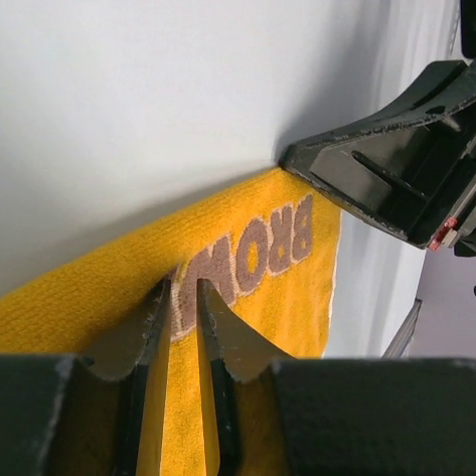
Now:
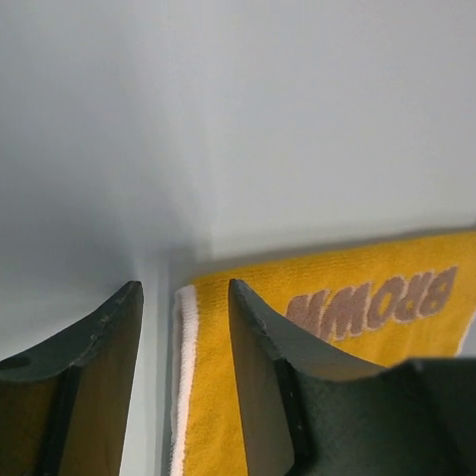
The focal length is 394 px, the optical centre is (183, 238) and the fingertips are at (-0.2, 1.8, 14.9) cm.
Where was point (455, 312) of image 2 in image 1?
[324, 247]
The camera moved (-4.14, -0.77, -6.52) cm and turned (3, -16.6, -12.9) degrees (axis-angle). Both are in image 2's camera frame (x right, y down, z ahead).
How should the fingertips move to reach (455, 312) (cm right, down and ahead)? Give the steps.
Match in image 1: (324, 247)
Lens distortion: too large to triangulate
Estimated depth: about 29.9 cm
Right of the camera: about 21.1 cm
Down from the camera: about 5.8 cm
From the fingertips = (right, down, depth) - fingertips = (21.1, 5.8, 29.9) - (-0.2, 1.8, 14.9) = (21.3, 4.0, 15.0) cm
Between the fingers? no
